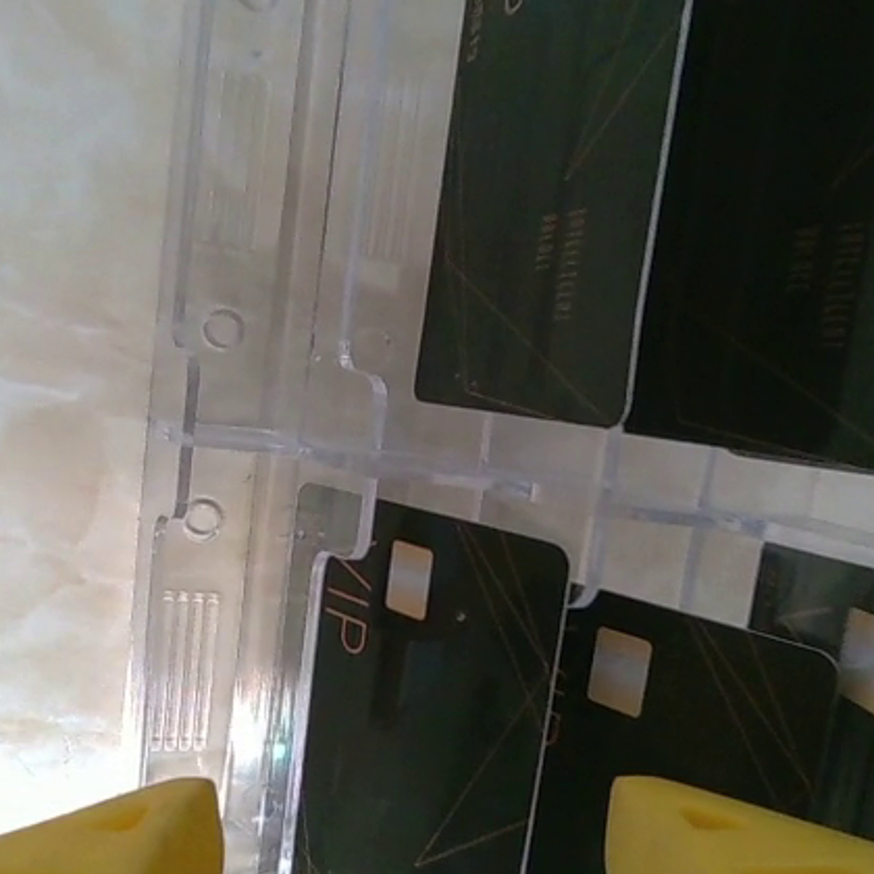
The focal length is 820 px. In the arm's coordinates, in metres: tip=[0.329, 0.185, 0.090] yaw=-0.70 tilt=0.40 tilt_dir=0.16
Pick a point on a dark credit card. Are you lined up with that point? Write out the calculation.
Dark credit card: at (440, 629)
Where the gripper would land: (351, 703)
Error right in the image ~ 0.011 m
Error up in the image ~ 0.013 m
Image right, in the arm's axes = (cos(yaw), sin(yaw)) = (cos(-0.70), sin(-0.70)) = (0.765, -0.644)
Image up, in the arm's axes = (-sin(yaw), cos(yaw)) = (0.644, 0.765)
Move = error right * image right + error up * image up = 0.011 * (0.765, -0.644) + 0.013 * (0.644, 0.765) = (0.017, 0.003) m
Target = tip + move = (0.329, 0.185) + (0.017, 0.003) = (0.346, 0.188) m
Distance to move = sqrt(0.017**2 + 0.003**2) = 0.017 m
Lined up (within 0.02 m)? 0.017 < 0.02, so yes
